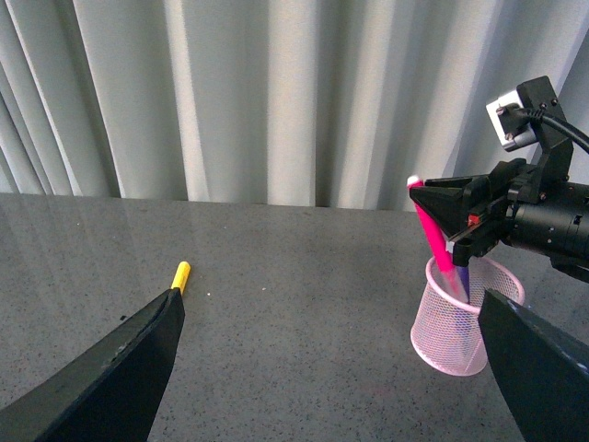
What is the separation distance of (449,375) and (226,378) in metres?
0.225

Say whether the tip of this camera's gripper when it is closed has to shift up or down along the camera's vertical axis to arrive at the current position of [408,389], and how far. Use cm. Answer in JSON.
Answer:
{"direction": "down", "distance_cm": 13.8}

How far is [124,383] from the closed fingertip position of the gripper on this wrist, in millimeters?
53

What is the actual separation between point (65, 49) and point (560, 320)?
0.784 m

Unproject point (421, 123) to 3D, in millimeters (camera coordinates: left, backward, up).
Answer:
(-208, -598, 168)

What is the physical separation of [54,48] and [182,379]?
51.3cm

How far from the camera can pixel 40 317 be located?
418 mm

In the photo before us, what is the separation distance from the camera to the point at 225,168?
637 mm

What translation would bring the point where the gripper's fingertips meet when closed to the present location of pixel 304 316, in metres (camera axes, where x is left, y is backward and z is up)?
(-0.003, -0.333, -0.085)

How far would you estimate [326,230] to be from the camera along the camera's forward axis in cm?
60.2

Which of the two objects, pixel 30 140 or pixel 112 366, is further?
pixel 30 140

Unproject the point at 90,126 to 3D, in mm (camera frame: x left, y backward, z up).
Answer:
(349, -624, 171)

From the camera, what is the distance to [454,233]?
0.295m

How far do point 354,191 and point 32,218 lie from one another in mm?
543

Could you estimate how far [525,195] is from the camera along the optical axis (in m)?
0.255

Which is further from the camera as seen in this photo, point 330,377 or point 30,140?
point 30,140

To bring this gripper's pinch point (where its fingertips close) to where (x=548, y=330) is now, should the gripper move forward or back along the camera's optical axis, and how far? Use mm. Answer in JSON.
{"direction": "back", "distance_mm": 21}

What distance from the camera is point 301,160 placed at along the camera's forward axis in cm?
61.4

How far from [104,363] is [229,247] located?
483 millimetres

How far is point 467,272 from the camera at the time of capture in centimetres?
36.2

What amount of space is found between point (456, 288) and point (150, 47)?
542mm

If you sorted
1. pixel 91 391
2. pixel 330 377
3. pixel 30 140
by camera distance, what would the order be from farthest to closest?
pixel 30 140, pixel 330 377, pixel 91 391

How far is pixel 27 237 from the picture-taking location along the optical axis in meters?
0.555

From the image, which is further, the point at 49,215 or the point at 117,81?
the point at 49,215

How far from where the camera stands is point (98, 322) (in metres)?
0.413

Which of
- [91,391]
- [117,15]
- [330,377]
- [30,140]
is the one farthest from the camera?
[30,140]

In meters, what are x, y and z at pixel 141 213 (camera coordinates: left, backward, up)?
(0.261, -0.624, 0.023)
